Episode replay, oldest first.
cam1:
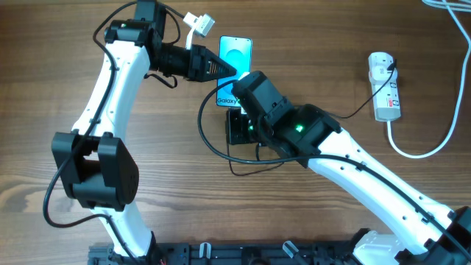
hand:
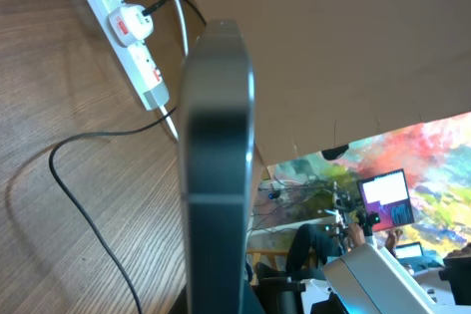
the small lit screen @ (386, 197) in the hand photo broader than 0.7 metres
nope

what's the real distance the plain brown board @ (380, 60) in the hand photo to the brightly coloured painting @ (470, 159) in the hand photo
1.97 metres

